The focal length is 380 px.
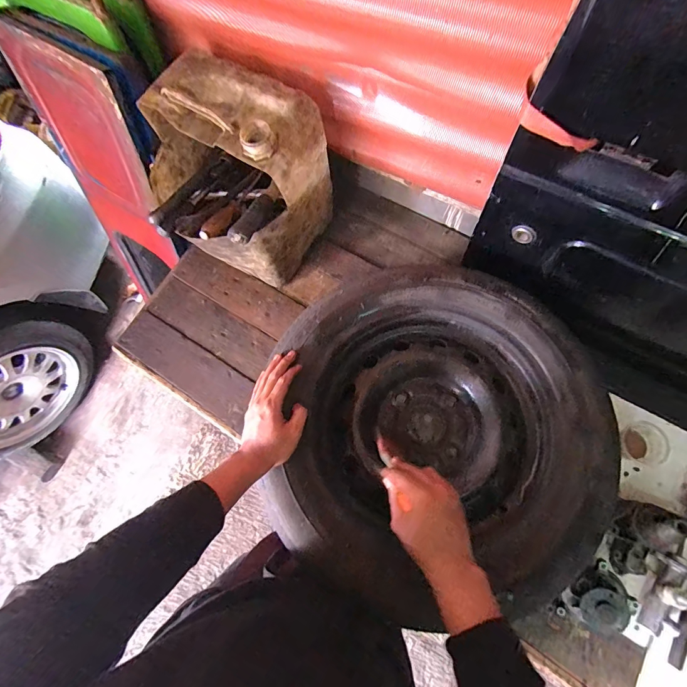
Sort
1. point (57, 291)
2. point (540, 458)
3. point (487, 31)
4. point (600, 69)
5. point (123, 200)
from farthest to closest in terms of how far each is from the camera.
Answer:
point (57, 291) > point (123, 200) > point (540, 458) > point (487, 31) > point (600, 69)

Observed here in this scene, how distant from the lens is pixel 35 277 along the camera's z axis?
120.7cm

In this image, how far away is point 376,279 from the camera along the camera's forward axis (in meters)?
0.639

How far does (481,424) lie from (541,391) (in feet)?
0.332

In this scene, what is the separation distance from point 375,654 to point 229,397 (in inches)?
19.20

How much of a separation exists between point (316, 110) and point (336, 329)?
359 mm

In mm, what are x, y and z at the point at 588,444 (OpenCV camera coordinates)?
(336, 139, 526)

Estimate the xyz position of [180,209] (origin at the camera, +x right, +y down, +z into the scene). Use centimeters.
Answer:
(-28.7, -23.7, 67.7)

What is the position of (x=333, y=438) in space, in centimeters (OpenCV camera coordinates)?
(-1.5, 15.1, 60.8)

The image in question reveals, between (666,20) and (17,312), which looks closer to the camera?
(666,20)

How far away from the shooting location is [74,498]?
141.4cm

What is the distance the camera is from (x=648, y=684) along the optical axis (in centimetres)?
57.5

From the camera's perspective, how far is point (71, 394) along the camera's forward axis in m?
1.491

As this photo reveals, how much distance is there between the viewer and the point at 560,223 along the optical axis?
1.782 ft

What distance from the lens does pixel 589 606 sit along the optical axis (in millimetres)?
558

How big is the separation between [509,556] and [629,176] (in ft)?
1.606

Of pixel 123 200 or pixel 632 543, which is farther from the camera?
pixel 123 200

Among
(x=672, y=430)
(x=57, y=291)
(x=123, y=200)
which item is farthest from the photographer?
(x=57, y=291)

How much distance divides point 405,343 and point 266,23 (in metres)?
0.562

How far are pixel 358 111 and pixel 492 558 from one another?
71.6 centimetres

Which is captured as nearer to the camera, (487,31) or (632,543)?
(487,31)

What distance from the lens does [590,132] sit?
41.9 cm

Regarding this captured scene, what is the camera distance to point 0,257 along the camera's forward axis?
108.4 cm
